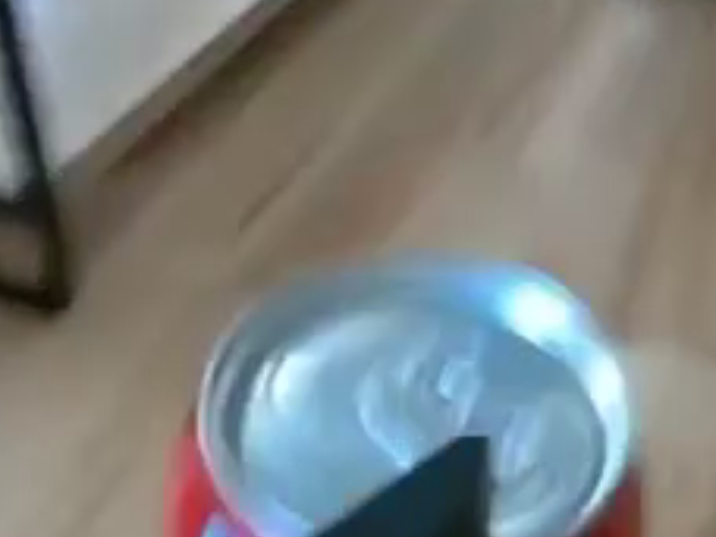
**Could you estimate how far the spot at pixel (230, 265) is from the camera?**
about 34.4 cm

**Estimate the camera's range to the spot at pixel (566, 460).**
about 11.6 cm

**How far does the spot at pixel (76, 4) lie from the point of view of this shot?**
about 37.5 cm

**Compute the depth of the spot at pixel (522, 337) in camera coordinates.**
about 12.9 cm

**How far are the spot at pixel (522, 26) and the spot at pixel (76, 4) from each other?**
about 21.2 cm

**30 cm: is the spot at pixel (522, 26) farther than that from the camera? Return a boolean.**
true

